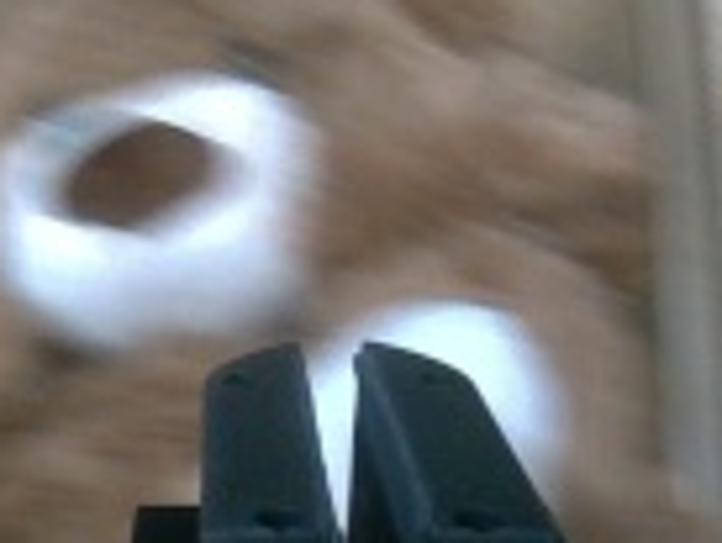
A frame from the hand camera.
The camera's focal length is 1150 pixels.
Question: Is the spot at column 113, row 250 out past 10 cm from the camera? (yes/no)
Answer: Yes

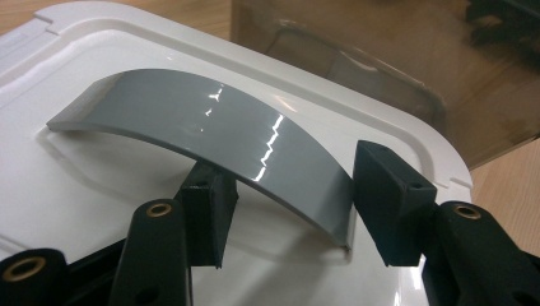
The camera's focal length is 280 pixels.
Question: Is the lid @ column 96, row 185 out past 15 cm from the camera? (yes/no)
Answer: No

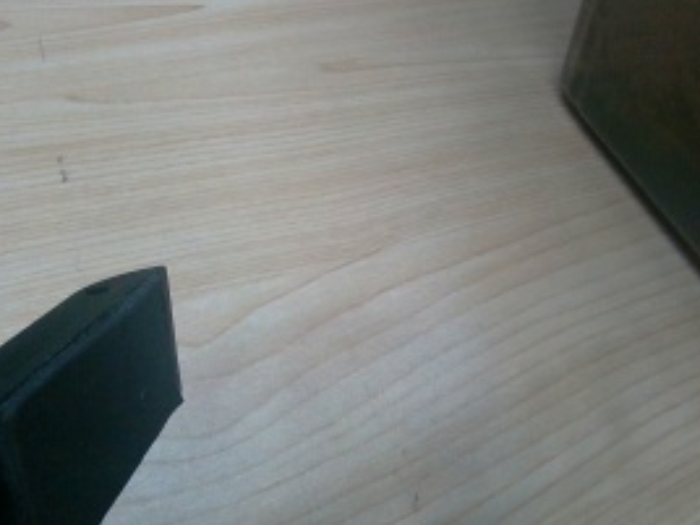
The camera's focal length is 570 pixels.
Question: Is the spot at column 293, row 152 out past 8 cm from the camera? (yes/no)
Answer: Yes

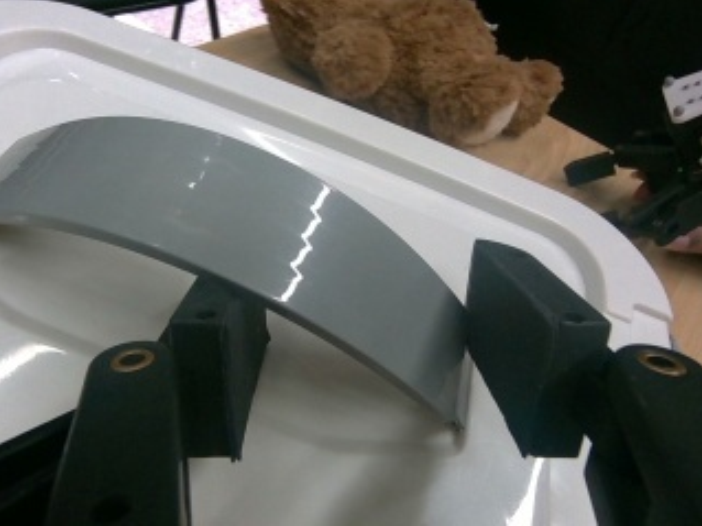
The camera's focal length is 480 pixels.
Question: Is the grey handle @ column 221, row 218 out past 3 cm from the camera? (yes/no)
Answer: Yes

